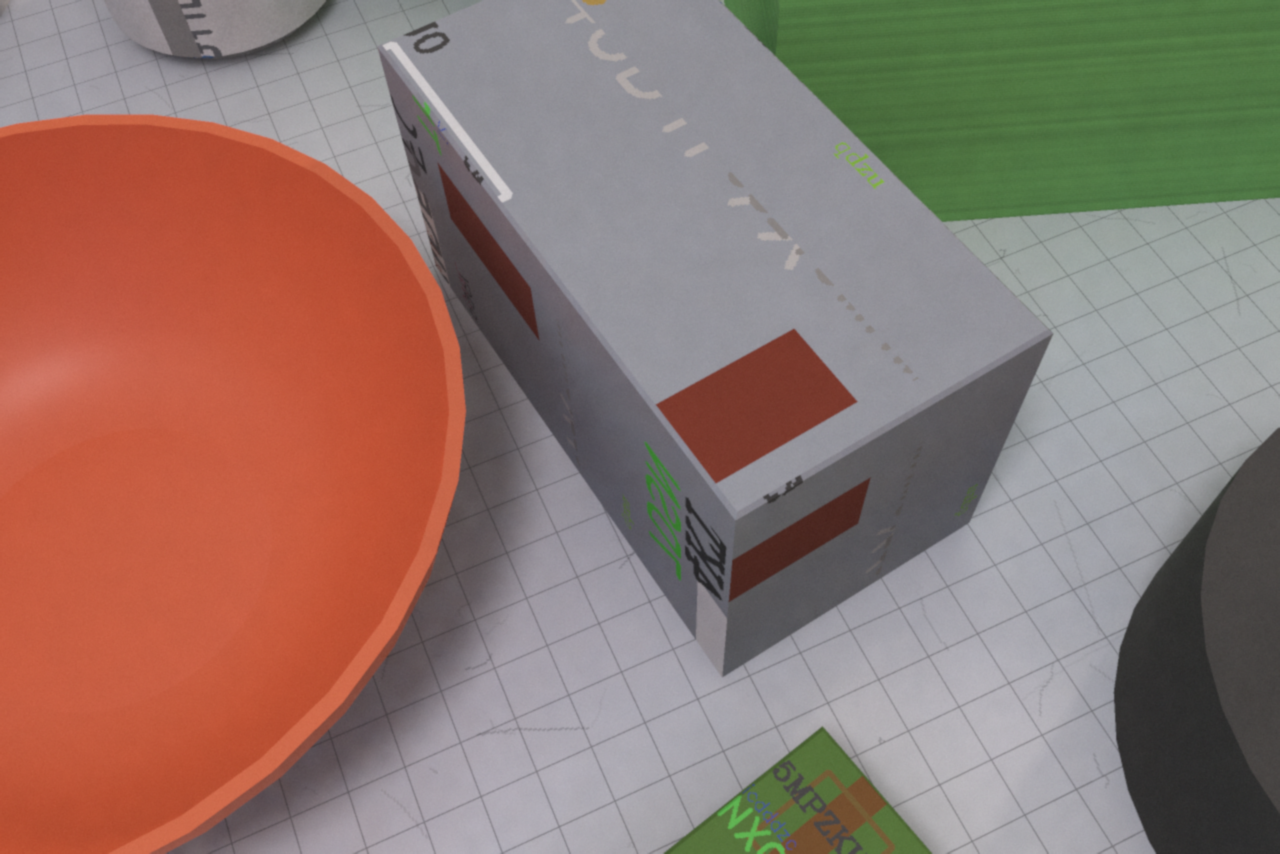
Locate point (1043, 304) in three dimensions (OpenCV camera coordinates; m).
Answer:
(0.097, -0.029, 0.295)

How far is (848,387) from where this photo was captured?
0.200 metres

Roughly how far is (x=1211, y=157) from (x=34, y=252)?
0.275 metres

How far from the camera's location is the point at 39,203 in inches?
10.65

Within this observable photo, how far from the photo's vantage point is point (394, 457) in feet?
0.831

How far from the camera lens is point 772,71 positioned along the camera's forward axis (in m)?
0.238

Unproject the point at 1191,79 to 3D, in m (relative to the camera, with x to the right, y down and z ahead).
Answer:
(0.123, -0.077, 0.274)

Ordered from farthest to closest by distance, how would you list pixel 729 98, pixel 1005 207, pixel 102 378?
pixel 1005 207, pixel 102 378, pixel 729 98

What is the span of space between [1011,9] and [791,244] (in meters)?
0.083

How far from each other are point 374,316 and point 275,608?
6.4 centimetres

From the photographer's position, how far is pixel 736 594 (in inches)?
8.46

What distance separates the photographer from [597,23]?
0.808ft

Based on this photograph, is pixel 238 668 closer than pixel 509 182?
No

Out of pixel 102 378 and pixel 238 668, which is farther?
pixel 102 378

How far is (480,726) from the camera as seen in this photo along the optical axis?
245mm

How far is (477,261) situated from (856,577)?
10.3 cm

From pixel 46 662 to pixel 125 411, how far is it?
0.196 ft

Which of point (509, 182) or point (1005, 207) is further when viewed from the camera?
point (1005, 207)

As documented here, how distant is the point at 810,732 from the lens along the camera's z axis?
0.243m

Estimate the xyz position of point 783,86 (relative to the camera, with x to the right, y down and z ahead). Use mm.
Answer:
(27, -65, 236)

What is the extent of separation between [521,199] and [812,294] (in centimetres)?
5.6

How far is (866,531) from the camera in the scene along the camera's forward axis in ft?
0.752

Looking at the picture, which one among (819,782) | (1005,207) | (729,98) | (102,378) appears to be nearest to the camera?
(819,782)
